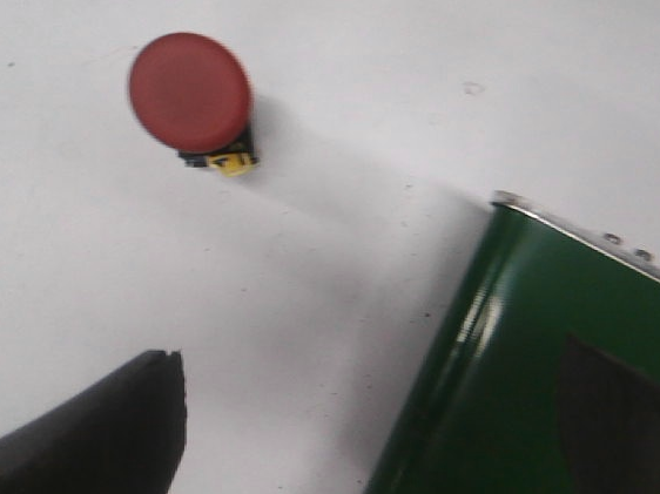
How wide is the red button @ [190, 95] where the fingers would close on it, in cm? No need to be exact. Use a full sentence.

The true width of the red button @ [190, 95] is 4cm.

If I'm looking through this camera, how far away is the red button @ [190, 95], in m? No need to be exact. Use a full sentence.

Looking through the camera, the red button @ [190, 95] is about 0.19m away.

